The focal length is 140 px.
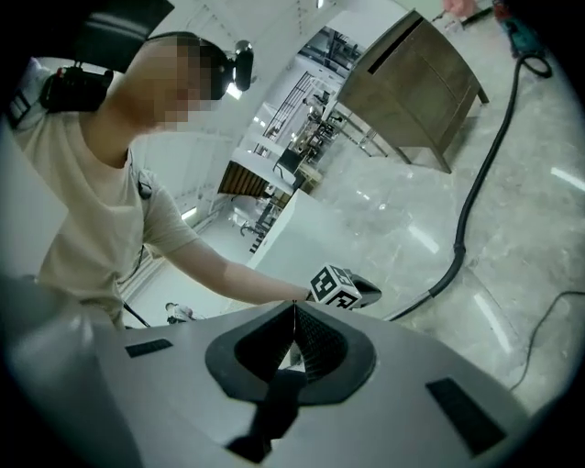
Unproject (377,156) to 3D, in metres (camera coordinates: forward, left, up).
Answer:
(1.368, -1.008, 0.923)

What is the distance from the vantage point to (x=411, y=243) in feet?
1.90

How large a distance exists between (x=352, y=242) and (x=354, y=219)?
281 mm

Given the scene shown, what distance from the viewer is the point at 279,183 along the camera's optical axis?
4328 mm

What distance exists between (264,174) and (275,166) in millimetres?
471

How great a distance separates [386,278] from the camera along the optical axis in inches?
24.58

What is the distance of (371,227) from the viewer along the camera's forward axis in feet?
3.08

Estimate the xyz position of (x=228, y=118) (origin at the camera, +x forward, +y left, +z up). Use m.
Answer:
(2.664, 1.581, 2.854)

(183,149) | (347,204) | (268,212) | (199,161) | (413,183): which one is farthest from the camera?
(268,212)

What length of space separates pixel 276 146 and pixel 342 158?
6.214ft

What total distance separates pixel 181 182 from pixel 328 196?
334.9cm

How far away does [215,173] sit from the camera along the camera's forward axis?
12.609ft

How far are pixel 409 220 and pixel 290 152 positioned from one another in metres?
3.24

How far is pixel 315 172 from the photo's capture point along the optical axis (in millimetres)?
3665

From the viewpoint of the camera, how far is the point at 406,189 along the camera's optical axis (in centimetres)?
75.9

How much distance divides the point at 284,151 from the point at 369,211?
294.0cm

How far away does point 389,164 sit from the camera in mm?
1075

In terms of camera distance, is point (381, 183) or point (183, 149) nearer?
point (381, 183)

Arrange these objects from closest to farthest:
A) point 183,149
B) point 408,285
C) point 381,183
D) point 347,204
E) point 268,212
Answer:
point 408,285 < point 381,183 < point 347,204 < point 183,149 < point 268,212

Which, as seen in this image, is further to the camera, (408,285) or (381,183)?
(381,183)

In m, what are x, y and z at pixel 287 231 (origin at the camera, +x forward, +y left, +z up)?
(0.757, 0.028, 0.012)

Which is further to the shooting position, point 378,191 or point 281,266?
point 378,191

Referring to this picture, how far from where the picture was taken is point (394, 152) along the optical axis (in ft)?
3.48
